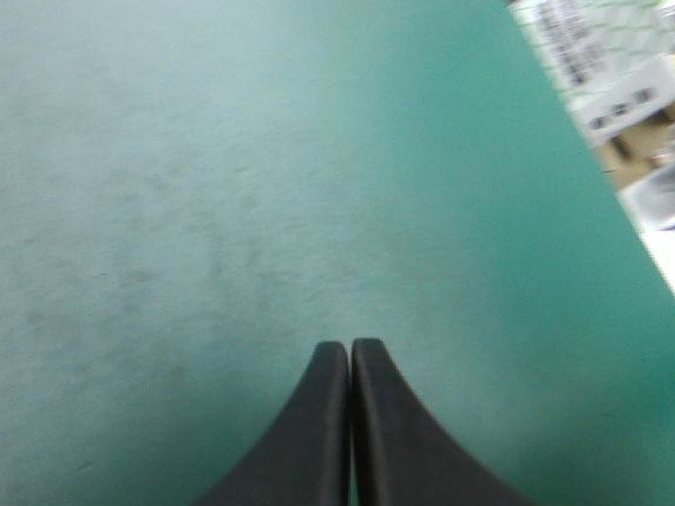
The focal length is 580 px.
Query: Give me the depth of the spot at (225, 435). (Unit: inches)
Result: about 9.5 inches
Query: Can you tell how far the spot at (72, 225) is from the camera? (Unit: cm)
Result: about 24.8 centimeters
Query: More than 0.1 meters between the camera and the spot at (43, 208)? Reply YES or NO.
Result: YES
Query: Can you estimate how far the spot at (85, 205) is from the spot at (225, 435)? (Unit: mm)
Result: about 116 millimeters
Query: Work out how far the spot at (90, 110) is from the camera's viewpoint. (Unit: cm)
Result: about 28.4 centimeters
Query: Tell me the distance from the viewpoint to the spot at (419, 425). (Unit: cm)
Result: about 8.4 centimeters
